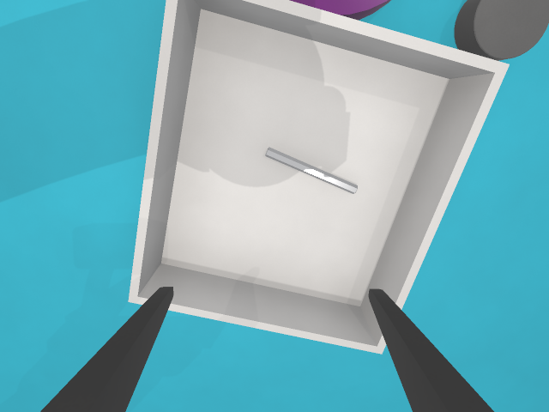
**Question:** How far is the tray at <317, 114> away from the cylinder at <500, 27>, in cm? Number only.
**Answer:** 10.7

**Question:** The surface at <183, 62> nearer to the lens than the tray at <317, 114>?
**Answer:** yes

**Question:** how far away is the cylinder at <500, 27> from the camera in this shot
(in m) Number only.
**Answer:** 0.172

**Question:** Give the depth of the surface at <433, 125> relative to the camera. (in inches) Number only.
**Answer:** 7.9

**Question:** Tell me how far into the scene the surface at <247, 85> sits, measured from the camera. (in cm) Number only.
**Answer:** 19.7

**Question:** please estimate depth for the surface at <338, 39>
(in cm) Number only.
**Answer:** 17.2

